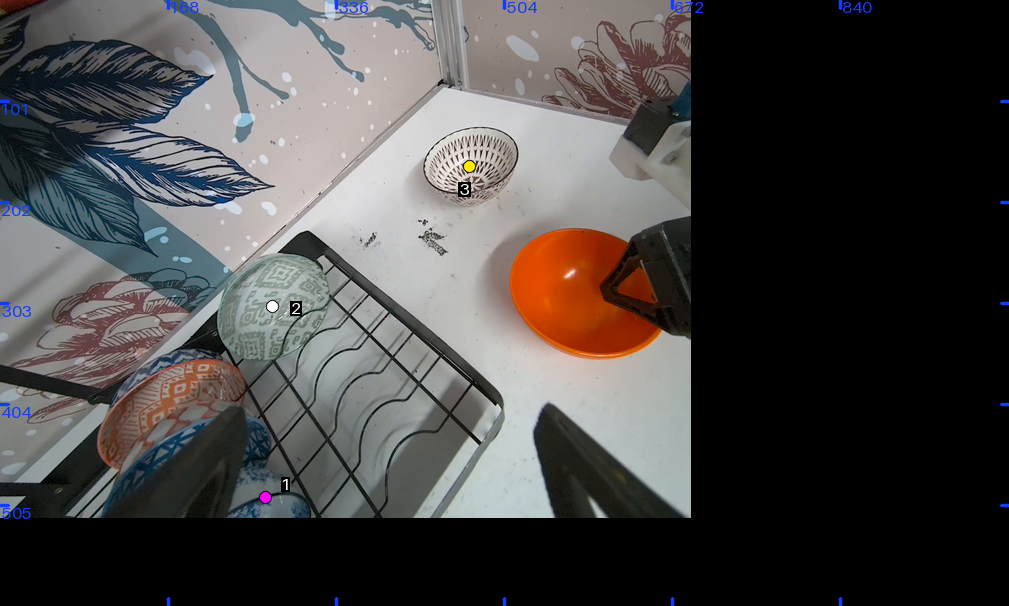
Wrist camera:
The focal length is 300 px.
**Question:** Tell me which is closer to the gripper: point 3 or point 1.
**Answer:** point 1

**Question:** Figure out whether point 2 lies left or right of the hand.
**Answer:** left

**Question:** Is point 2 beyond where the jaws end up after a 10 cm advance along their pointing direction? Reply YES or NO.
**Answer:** YES

